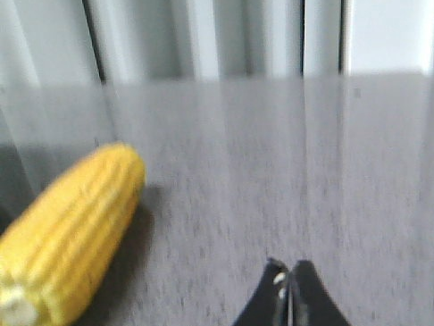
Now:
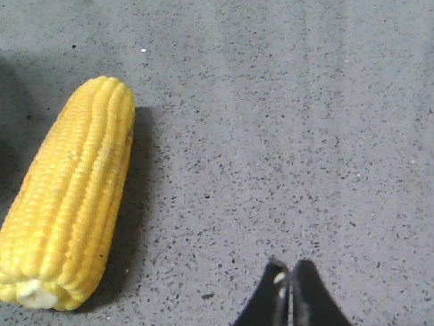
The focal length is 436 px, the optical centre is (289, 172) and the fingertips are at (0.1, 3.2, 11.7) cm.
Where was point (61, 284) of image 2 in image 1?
[45, 296]
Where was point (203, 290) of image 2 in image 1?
out of view
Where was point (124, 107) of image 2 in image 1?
[135, 169]
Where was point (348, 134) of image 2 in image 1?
[343, 210]
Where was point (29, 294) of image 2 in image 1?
[11, 306]
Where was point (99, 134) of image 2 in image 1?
[109, 179]
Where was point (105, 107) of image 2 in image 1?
[119, 161]
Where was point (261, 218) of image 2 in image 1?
[253, 272]
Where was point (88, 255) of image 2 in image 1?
[79, 274]
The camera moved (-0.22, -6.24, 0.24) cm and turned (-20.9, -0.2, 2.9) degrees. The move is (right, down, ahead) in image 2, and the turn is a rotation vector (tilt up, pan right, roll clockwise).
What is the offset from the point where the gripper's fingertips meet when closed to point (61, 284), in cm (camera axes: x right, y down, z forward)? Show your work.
Match in image 1: (45, 296)
Lens distortion: small
With the camera's turn undone = (45, 296) rotated by (20.9, 0.2, -2.9) degrees = (59, 145)
Shift in y = 145 - 284 = -139 px
Pixels from centre = 145 - 172 = -27 px
Depth = (focal length * move down - pixels from centre * move ahead) / shift = (436 * (-6.24) - (-27) * 0.24) / (-139) = (-2720.64 - (-6.48)) / (-139) = -2714.16 / (-139) = 19.5 cm
Right of the camera = (x - centre x) * depth / focal length = (61 - 289) * 19.5 / 436 = -10.2 cm
Down from the camera = (y - centre y) * depth / focal length = (284 - 172) * 19.5 / 436 = 5.0 cm
From the fingertips = (right, down, depth) - fingertips = (-10.2, 5.0, 19.5) - (0.1, 3.2, 11.7) = (-10.3, 1.8, 7.8) cm
Between the fingers? no
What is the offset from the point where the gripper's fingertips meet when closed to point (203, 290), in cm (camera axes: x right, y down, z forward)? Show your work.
Match in image 1: out of view, so can't triangulate
Depth by eye ~ 22.8 cm
Right of the camera = (x - centre x) * depth / focal length = (203 - 289) * 22.8 / 436 = -4.5 cm
Down from the camera = (y - centre y) * depth / focal length = (290 - 172) * 22.8 / 436 = 6.2 cm
From the fingertips = (right, down, depth) - fingertips = (-4.5, 6.2, 22.8) - (0.1, 3.2, 11.7) = (-4.6, 3.0, 11.1) cm
Between the fingers? no
